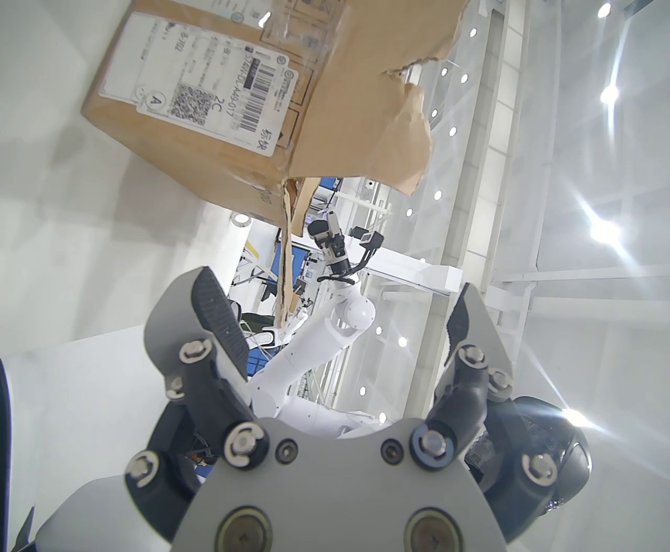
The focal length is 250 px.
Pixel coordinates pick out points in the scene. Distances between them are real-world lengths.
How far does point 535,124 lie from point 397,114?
21.139ft

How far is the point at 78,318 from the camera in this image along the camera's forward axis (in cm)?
23.2

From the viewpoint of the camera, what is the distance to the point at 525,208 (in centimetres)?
462.4

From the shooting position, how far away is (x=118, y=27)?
0.547 feet

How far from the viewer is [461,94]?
562.6cm

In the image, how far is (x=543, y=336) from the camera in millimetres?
3986

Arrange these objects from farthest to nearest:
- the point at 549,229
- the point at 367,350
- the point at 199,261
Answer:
the point at 367,350, the point at 549,229, the point at 199,261

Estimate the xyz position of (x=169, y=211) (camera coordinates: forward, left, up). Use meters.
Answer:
(0.345, 0.243, 0.091)

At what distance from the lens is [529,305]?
14.289 feet

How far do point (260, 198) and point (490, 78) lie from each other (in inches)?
295.47

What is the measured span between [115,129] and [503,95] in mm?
6993

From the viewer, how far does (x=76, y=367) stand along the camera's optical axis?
0.25 meters

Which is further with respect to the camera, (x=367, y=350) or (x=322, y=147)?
(x=367, y=350)

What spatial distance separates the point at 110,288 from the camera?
269 mm

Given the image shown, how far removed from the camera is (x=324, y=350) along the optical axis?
609mm

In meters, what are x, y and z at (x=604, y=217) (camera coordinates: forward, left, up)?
(3.356, -3.798, 0.853)

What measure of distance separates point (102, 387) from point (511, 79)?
24.500 ft

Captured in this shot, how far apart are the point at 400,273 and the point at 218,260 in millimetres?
4999

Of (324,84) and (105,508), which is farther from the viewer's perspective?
(105,508)

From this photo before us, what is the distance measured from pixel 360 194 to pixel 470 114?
2.96 meters

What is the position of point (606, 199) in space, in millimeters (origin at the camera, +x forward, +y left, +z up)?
(3332, -3837, 1112)

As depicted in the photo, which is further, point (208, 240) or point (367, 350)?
point (367, 350)

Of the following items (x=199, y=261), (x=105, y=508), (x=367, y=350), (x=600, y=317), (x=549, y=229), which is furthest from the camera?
(x=367, y=350)
